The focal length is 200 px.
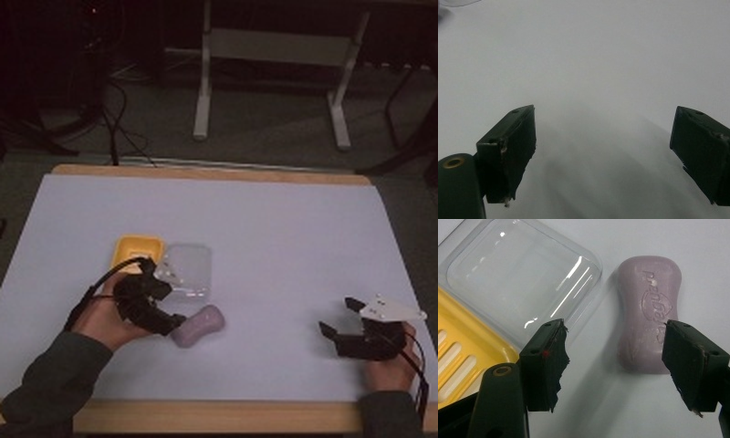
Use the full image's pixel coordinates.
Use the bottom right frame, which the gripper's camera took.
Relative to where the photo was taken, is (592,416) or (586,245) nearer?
(592,416)

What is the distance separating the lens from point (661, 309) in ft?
0.441

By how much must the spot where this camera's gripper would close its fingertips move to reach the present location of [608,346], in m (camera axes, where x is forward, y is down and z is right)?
(0.051, 0.007, 0.003)

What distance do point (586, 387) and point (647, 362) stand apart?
0.177ft

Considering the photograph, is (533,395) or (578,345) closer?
(533,395)

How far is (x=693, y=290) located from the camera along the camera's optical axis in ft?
0.552

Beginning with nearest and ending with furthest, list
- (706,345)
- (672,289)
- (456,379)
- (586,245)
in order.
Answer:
(706,345)
(672,289)
(456,379)
(586,245)

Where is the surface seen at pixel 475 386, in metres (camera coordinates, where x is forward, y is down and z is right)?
(0.157, 0.045, -0.083)

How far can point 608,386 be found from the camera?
0.156 m

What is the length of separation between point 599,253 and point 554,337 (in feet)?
0.418

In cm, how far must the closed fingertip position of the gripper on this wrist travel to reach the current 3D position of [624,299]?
5.0

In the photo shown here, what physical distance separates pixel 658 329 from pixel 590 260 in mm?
94

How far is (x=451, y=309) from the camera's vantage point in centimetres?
14.3

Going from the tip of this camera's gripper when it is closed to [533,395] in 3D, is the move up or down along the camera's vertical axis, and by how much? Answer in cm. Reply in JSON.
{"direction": "down", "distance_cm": 1.7}

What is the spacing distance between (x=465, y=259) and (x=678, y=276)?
19.2cm

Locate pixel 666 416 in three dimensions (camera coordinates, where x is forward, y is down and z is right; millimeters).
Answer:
(147, 67, 63)

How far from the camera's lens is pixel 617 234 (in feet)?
0.615

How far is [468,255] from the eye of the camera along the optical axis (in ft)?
0.637

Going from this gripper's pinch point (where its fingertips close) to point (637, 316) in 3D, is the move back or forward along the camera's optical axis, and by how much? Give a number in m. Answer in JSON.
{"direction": "forward", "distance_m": 0.024}

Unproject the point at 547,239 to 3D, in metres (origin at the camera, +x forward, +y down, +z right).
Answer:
(0.192, -0.085, -0.034)

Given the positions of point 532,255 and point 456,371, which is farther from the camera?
point 532,255

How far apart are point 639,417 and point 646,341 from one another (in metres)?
0.062

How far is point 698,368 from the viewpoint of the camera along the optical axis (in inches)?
2.72

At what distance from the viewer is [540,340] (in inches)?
3.21

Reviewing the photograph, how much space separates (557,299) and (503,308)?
49 mm

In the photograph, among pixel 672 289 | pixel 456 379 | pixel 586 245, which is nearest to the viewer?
pixel 672 289

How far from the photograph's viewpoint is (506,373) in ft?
0.223
